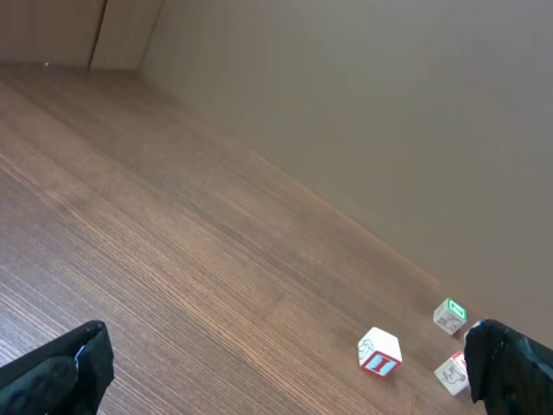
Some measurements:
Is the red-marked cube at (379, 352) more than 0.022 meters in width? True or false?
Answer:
true
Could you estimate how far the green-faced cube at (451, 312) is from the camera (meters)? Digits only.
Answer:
0.492
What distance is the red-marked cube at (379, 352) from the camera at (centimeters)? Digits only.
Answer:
35.1
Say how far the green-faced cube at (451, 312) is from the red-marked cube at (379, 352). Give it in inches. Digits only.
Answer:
7.4
